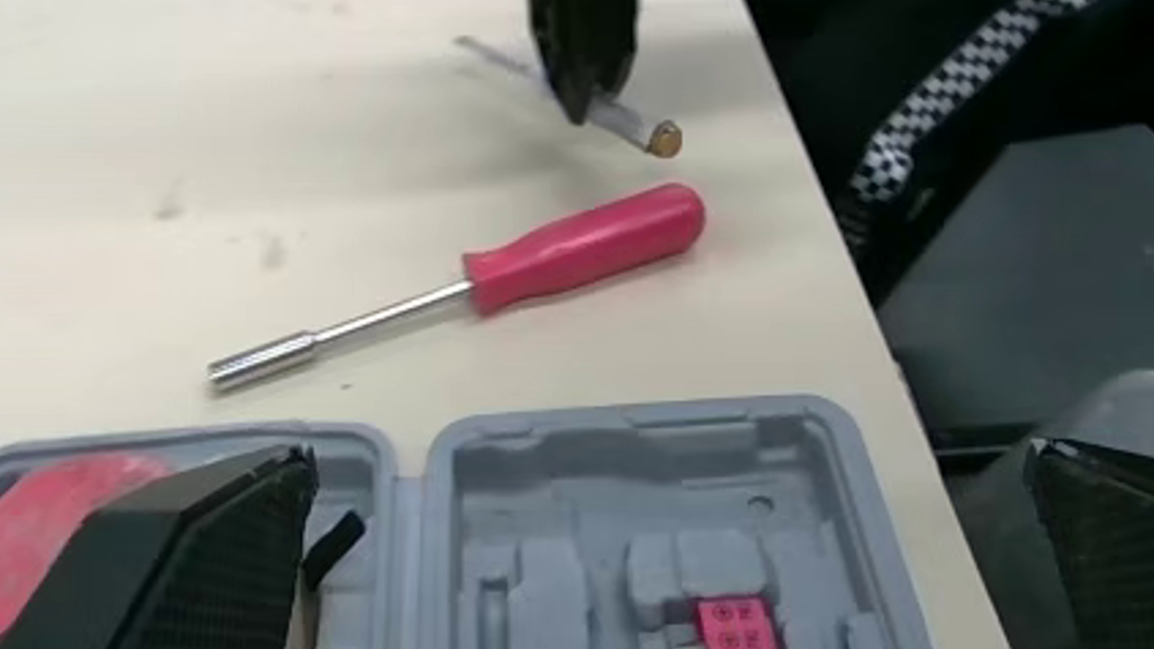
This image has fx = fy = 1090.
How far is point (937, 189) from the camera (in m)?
0.932
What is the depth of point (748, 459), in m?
0.298
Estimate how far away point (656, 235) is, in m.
0.363
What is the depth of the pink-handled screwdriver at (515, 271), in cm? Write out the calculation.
Physical size ≈ 16.9 cm
Edge pixels: (208, 377), (701, 208)
Size in pixels = √((701 − 208)² + (377 − 208)²) = 521 px
Depth = focal length × physical size / size in pixels = 1090 × 16.9 / 521 = 35.4 cm
